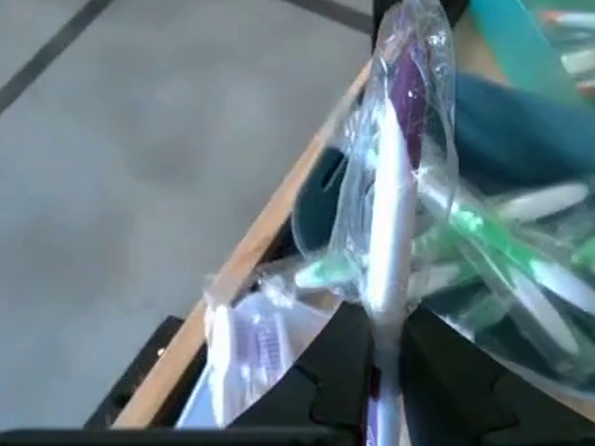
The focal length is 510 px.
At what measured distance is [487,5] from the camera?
0.381 meters

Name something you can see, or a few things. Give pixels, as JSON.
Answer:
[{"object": "clear wrapper", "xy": [384, 166]}]

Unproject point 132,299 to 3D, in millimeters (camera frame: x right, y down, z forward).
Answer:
(-398, 187, 1254)

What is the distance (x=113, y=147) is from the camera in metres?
1.472

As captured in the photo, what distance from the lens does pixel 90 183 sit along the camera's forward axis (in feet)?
4.676

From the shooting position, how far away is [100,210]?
4.529 feet

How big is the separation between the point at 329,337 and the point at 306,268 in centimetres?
15.2

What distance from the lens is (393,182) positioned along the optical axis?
0.304 ft

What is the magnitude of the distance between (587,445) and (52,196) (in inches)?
60.88

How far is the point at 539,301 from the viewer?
26.0 cm

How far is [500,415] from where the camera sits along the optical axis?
5.9cm

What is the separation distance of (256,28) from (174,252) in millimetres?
767

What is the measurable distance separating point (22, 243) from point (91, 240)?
185mm

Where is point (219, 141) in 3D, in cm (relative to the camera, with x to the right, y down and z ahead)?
(-21.1, -22.3, 143.4)

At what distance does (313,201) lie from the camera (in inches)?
10.58

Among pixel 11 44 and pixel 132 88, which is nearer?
pixel 132 88

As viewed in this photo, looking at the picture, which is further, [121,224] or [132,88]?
[132,88]
